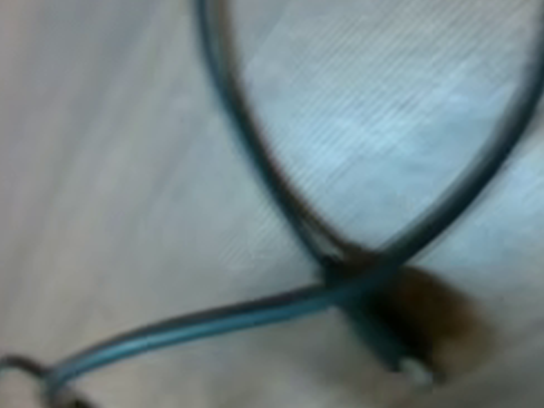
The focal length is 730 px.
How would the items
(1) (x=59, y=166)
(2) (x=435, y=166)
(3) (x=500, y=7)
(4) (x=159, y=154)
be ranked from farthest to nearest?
(1) (x=59, y=166) → (4) (x=159, y=154) → (2) (x=435, y=166) → (3) (x=500, y=7)

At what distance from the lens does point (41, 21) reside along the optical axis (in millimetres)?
309

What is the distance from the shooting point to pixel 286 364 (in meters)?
0.268

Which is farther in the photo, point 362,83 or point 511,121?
point 362,83

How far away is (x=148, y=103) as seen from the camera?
0.277 meters

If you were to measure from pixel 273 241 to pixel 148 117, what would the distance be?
2.72 inches

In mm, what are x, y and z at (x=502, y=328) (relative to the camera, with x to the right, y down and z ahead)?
(64, 35, 194)

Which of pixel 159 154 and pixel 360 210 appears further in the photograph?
pixel 159 154

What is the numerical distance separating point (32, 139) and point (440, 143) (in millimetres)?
213

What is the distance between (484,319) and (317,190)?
66 mm

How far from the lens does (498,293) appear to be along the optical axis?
7.52 inches

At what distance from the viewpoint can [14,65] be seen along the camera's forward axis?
0.335 m

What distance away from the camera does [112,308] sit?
0.344 metres

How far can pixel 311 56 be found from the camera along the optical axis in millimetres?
214

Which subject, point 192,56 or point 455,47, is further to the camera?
point 192,56

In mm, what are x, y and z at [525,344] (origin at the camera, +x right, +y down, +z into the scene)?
(70, 39, 190)

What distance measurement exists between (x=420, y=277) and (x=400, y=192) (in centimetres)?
2.6

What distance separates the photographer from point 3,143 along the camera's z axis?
36.6 cm

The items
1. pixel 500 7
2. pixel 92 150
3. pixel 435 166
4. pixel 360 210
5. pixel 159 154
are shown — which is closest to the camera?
pixel 500 7

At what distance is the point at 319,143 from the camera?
0.222m

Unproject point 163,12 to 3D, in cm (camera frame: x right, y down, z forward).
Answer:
(-3.4, -6.4, 25.4)

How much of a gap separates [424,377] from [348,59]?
99mm

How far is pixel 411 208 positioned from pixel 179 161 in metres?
0.102
